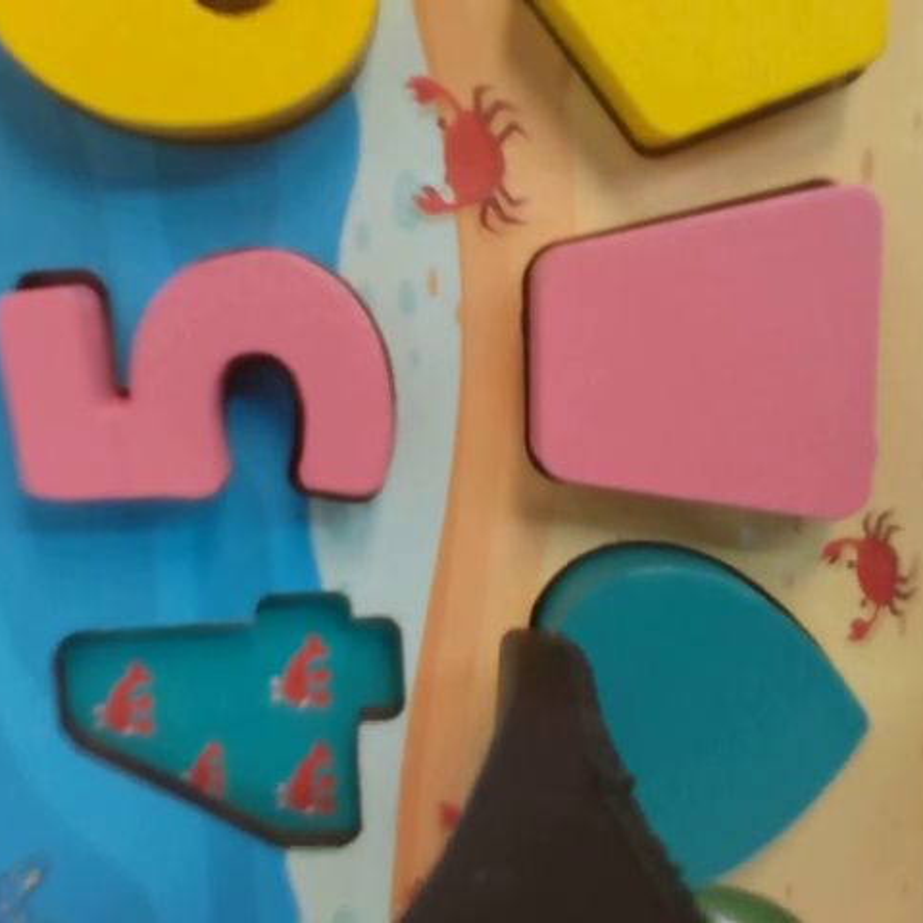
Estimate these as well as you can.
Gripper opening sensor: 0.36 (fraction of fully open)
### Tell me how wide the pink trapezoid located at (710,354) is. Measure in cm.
Around 3.3 centimetres

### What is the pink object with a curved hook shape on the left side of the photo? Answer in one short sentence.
It is a puzzle piece shaped like the number 5.

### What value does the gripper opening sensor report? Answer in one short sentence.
The gripper opening sensor reports 0.36 of fully open.

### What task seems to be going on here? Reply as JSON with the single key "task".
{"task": "working on a puzzle board by handling its pieces"}

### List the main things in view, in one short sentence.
In view are a beach-themed puzzle board with printed crabs, yellow, pink and teal pieces, an empty slot shaped like a 4, part of something green, and a dark gripper finger.

